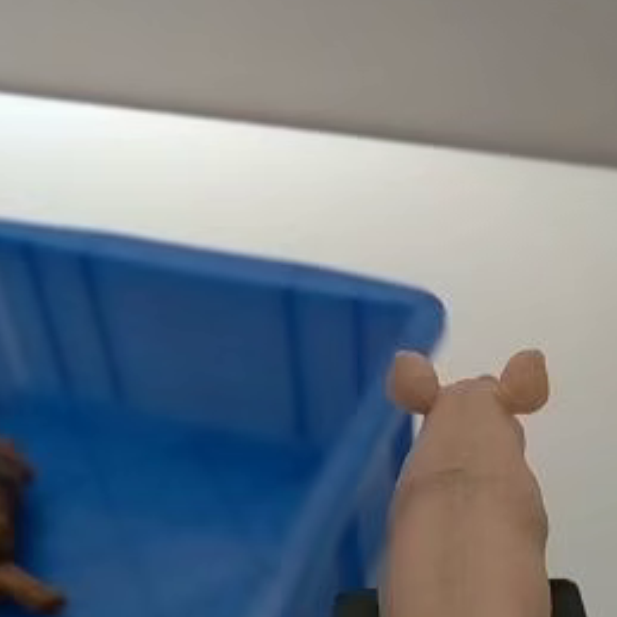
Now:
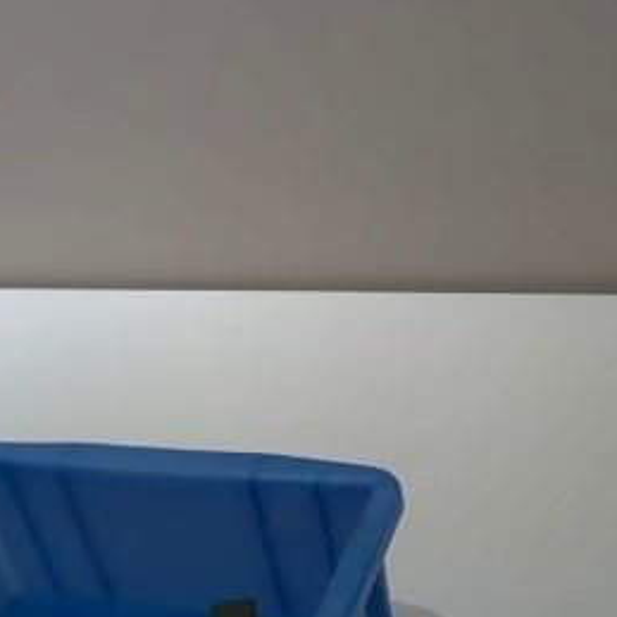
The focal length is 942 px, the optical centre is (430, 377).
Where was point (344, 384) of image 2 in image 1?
[373, 226]
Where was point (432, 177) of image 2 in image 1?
[490, 23]
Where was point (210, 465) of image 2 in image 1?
[244, 269]
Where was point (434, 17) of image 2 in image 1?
out of view
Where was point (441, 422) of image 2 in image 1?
[473, 275]
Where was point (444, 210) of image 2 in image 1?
[496, 62]
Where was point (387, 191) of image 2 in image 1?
[439, 33]
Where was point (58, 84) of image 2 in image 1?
out of view
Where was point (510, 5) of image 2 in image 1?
out of view
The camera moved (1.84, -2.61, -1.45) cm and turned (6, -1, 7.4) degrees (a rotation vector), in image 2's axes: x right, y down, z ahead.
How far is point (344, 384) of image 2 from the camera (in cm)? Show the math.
Match in image 1: (373, 226)
Lens distortion: small
With the camera's turn undone = (373, 226) rotated by (-6, 1, -7.4) degrees = (378, 333)
Disparity in y = 333 - 384 = -51 px
Pixels from centre = 333 - 377 = -44 px
Depth = (focal length * move down - pixels from centre * move ahead) / disparity = (942 * (-2.61) - (-44) * (-1.45)) / (-51) = (-2458.62 - 63.8) / (-51) = -2522.42 / (-51) = 49.5 cm
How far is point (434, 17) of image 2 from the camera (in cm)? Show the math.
Match in image 1: out of view, so can't triangulate
Depth by eye ~ 48.2 cm
